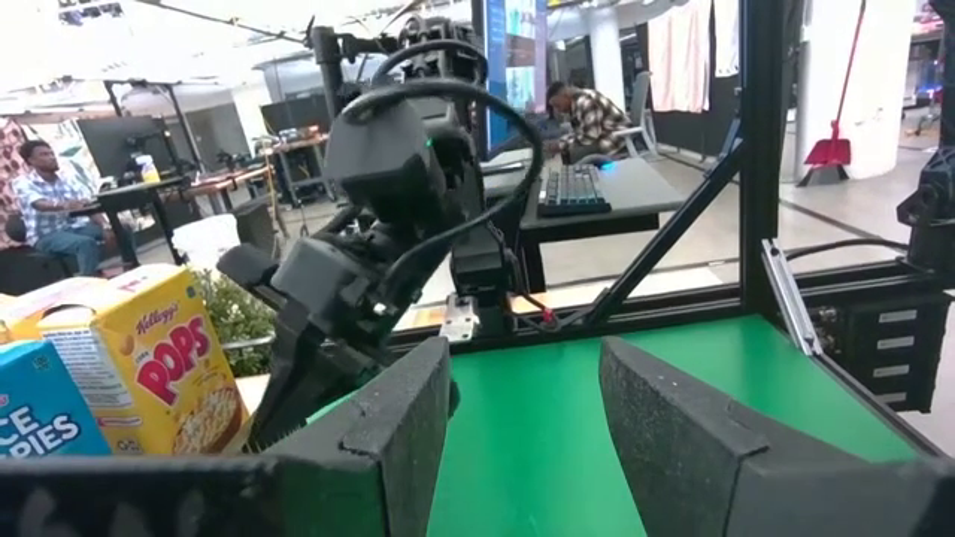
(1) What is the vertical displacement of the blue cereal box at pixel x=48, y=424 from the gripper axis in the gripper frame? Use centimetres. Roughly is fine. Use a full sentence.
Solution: From the hand camera's perspective, the blue cereal box is offset from the gripper centerline by 8 centimetres down.
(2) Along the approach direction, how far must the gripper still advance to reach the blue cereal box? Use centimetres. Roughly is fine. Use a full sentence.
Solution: Along where the gripper points, the separation between its tips and the blue cereal box is 8 centimetres.
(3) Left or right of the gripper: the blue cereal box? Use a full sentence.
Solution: The blue cereal box lies to the gripper's left.
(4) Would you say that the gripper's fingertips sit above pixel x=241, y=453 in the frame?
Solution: Yes.
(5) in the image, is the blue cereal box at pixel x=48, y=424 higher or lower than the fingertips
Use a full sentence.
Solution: In the image, the blue cereal box at pixel x=48, y=424 appears lower than the fingertips.
